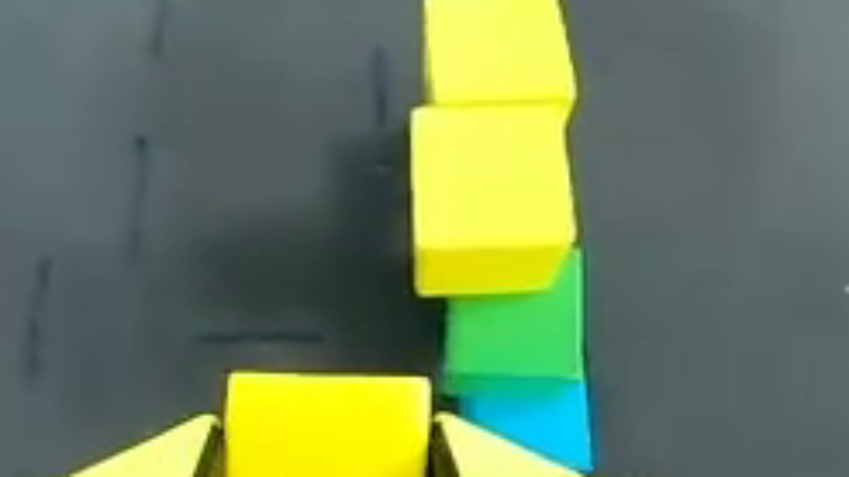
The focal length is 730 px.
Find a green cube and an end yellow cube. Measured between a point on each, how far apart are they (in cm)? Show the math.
Green cube: at (502, 340), depth ≈ 14.9 cm
End yellow cube: at (491, 39), depth ≈ 15.0 cm
Offset in the image plane ≈ 6.4 cm
Depth offset = 15.0 − 14.9 = 0.1 cm
Straight-line distance = √(offset in the image plane² + depth offset²) = √(6.4² + 0.1²) = 6.4 cm
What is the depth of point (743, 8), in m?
0.256
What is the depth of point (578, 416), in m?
0.166
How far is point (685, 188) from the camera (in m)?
0.224
